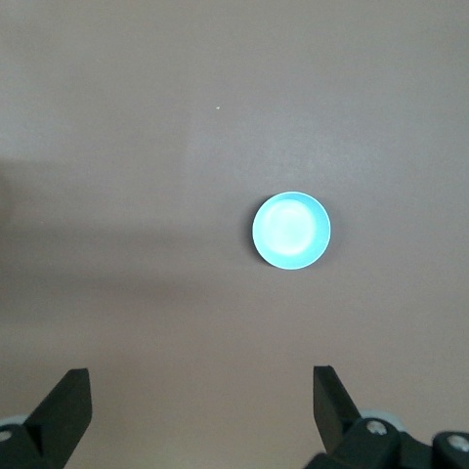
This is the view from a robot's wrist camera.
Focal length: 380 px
**Question:** depth of the blue bowl at (x=290, y=224)
In centimeters, please. Format: JSON
**Answer:** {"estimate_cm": 61.0}

**Question:** Quick check: width of the blue bowl at (x=290, y=224), in centimeters? Format: JSON
**Answer:** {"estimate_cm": 12.2}

